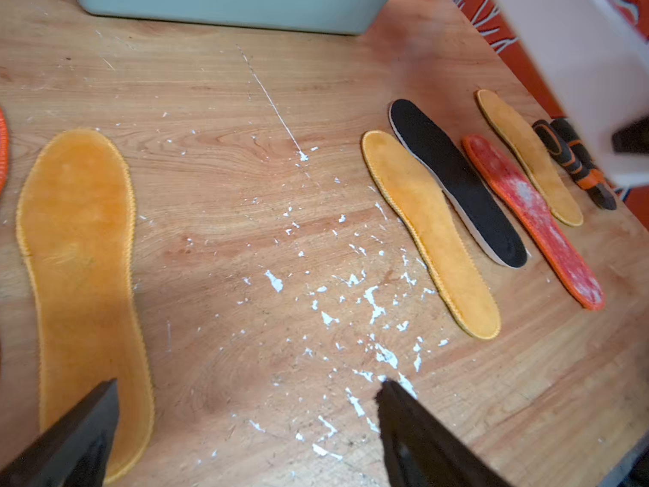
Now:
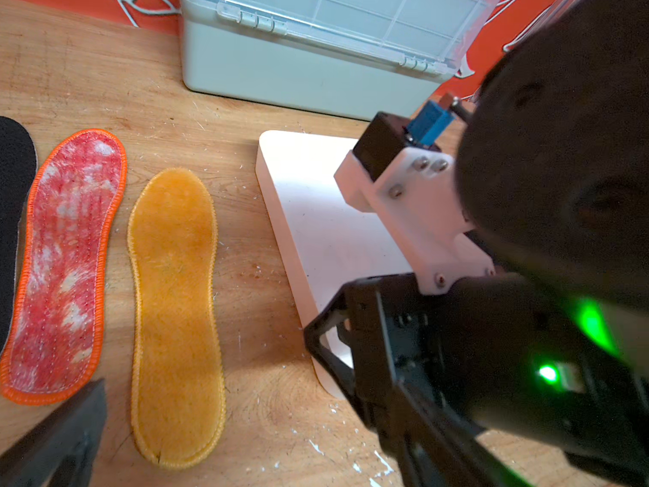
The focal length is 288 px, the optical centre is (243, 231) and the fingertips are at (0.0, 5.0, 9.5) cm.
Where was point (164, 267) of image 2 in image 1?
[67, 261]
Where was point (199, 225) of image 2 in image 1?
[109, 202]
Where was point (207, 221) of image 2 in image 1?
[119, 194]
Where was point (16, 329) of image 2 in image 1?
out of view
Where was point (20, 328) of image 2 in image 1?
out of view
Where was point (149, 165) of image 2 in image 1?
[41, 129]
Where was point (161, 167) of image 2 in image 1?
[57, 129]
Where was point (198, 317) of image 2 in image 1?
[114, 315]
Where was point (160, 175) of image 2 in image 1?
[55, 141]
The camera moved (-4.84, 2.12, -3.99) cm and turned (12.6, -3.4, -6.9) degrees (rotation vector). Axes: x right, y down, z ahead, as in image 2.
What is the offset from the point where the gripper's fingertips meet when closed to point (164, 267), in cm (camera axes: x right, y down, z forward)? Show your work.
Match in image 1: (67, 261)
Lens distortion: small
With the camera's turn undone = (67, 261) rotated by (-12.6, 3.4, 6.9) degrees = (77, 304)
Shift in x = 77 − 164 = -87 px
Pixels from centre = 77 − 243 = -166 px
Depth = (focal length × move right − pixels from centre × move ahead) / shift = (288 × (-4.84) − (-166) × (-3.99)) / (-87) = (-1393.92 − 662.34) / (-87) = -2056.26 / (-87) = 23.6 cm
Right of the camera ≈ -6.5 cm
Down from the camera ≈ 2.7 cm
Offset = (right, down, depth) − fingertips = (-6.5, 2.7, 23.6) − (0.0, 5.0, 9.5) = (-6.5, -2.3, 14.1) cm
Between the fingers? no
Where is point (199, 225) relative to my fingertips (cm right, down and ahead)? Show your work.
Match in image 1: (109, 202)
Lens distortion: small
With the camera's turn undone = (109, 202) rotated by (-12.6, 3.4, 6.9) degrees = (130, 251)
Shift in x = 130 − 199 = -69 px
Pixels from centre = 130 − 243 = -113 px
Depth = (focal length × move right − pixels from centre × move ahead) / shift = (288 × (-4.84) − (-113) × (-3.99)) / (-69) = (-1393.92 − 450.87) / (-69) = -1844.79 / (-69) = 26.7 cm
Right of the camera = (x − centre x) × depth / focal length = (199 − 243) × 26.7 / 288 = -4.1 cm
Down from the camera = (y − centre y) × depth / focal length = (225 − 231) × 26.7 / 288 = -0.6 cm
Offset = (right, down, depth) − fingertips = (-4.1, -0.6, 26.7) − (0.0, 5.0, 9.5) = (-4.1, -5.6, 17.2) cm
Between the fingers? no
